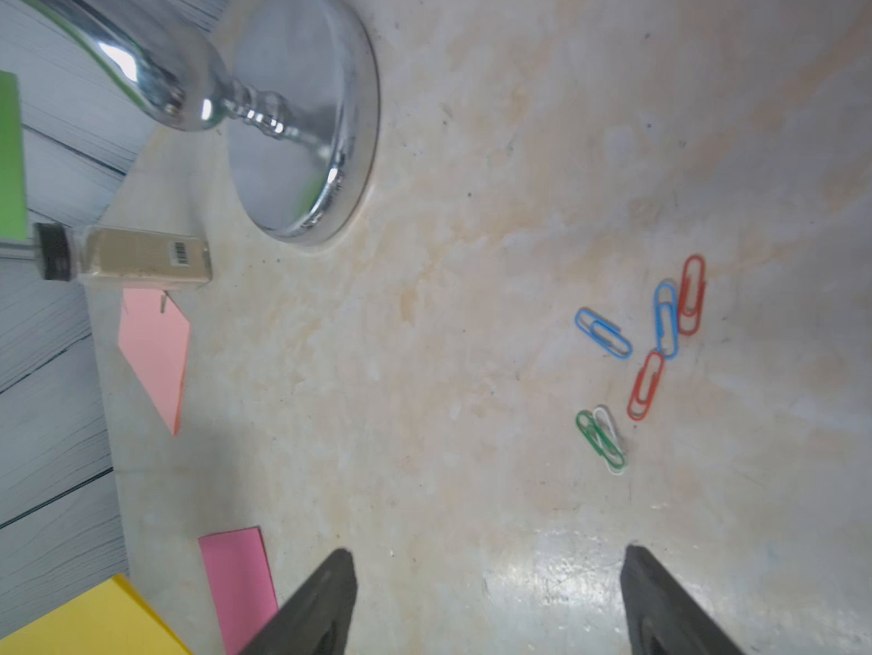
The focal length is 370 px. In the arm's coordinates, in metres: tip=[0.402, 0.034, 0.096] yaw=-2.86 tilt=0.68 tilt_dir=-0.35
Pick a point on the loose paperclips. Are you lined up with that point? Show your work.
Loose paperclips: pixel (646, 388)
Where the gripper would land, going straight down: (596, 454)
Gap right in the picture ~ 0.019 m
Gap up in the picture ~ 0.029 m
Picture right, in the arm's axes = (cos(yaw), sin(yaw)) = (cos(-2.86), sin(-2.86)) = (-0.961, -0.278)
Picture up, in the arm's axes = (-sin(yaw), cos(yaw)) = (0.278, -0.961)
Move = gap right * picture right + gap up * picture up = 0.019 * (-0.961, -0.278) + 0.029 * (0.278, -0.961) = (-0.010, -0.033) m
New position = tip + move = (0.402, 0.034) + (-0.010, -0.033) = (0.392, 0.001) m
Distance to move = sqrt((-0.010)**2 + (-0.033)**2) = 0.034 m
Lined up (within 0.02 m)? 0.034 >= 0.02, so no
